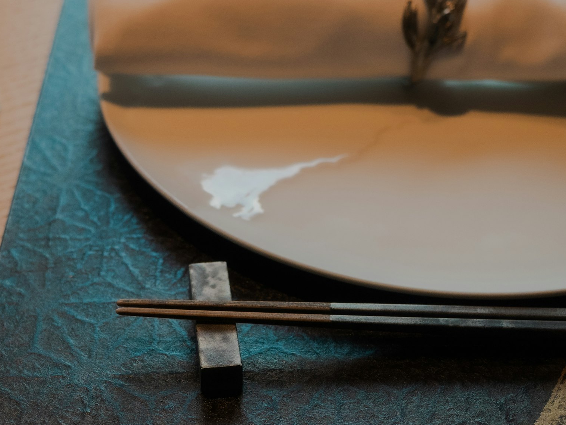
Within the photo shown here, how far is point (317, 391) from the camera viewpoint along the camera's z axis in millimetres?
329

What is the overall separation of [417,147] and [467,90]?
58 mm

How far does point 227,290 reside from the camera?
33 cm

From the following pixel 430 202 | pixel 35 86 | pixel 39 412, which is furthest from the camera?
pixel 35 86

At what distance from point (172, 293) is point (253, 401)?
61 millimetres

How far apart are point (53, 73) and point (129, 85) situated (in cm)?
7

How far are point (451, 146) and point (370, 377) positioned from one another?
0.44 feet

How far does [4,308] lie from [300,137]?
0.16m

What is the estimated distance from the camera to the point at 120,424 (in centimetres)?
32

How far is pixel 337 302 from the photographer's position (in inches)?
13.7

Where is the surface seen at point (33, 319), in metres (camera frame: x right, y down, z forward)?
(-0.11, 0.04, 0.35)

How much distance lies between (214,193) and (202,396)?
0.31 feet

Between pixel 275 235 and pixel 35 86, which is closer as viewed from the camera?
pixel 275 235

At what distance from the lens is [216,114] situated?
0.41 m

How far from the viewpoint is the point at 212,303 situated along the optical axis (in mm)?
327

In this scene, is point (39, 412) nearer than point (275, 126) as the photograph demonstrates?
Yes

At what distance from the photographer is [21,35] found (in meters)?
0.52

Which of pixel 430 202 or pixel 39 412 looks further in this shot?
pixel 430 202

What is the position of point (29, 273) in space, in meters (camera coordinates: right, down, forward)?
(-0.11, 0.03, 0.37)

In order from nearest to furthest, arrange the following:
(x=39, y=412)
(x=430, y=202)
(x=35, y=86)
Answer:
(x=39, y=412) → (x=430, y=202) → (x=35, y=86)

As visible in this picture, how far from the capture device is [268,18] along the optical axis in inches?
16.2

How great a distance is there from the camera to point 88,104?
17.8 inches

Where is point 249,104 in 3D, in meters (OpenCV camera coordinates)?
(-0.02, -0.05, 0.42)
